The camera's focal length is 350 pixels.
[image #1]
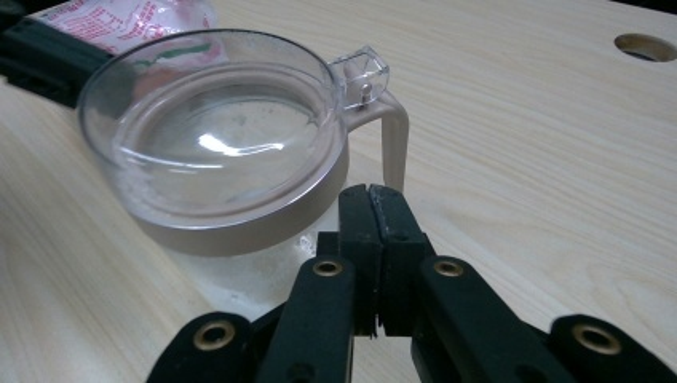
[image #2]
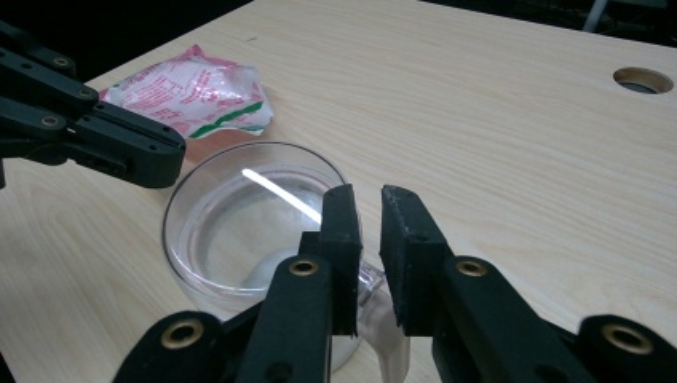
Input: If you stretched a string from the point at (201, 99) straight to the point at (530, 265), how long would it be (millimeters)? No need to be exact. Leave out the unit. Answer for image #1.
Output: 175
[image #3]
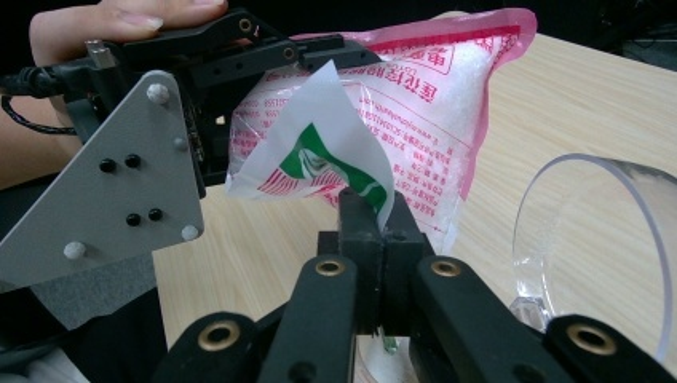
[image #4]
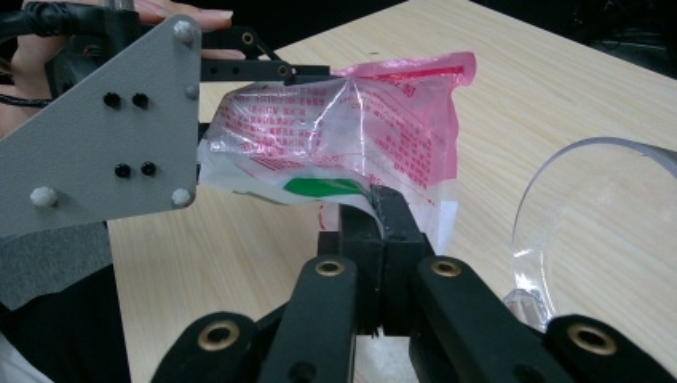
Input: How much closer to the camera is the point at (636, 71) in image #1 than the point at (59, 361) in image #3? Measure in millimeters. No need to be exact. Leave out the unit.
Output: 80
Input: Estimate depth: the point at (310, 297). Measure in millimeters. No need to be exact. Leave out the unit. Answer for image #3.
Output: 64
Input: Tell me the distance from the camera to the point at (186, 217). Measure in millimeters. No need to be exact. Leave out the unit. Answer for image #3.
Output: 121
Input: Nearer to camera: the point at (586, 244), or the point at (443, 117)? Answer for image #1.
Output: point at (586, 244)
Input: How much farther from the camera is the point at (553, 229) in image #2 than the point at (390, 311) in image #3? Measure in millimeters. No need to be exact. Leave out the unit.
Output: 158
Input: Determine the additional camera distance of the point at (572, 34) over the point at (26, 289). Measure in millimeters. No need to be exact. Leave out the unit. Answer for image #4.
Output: 372
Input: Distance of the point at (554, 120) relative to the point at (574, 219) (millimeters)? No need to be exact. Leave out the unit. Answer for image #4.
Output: 132
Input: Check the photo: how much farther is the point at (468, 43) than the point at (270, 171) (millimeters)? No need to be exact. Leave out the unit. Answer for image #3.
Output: 26
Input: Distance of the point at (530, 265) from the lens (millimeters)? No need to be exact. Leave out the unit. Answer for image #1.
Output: 181
